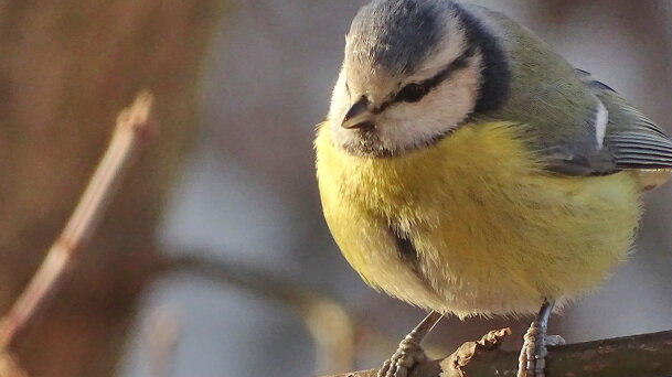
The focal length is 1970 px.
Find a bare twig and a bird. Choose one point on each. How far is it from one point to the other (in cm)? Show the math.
Bare twig: at (80, 218), depth ≈ 35.6 cm
Bird: at (491, 173), depth ≈ 38.4 cm
Difference across the image ≈ 7.6 cm
Depth difference = 38.4 - 35.6 = 2.8 cm
Total distance = √(difference across the image² + depth difference²) = √(7.6² + 2.8²) = 8.1 cm
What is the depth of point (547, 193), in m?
0.39
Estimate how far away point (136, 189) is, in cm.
48.1
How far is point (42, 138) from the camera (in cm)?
46.4
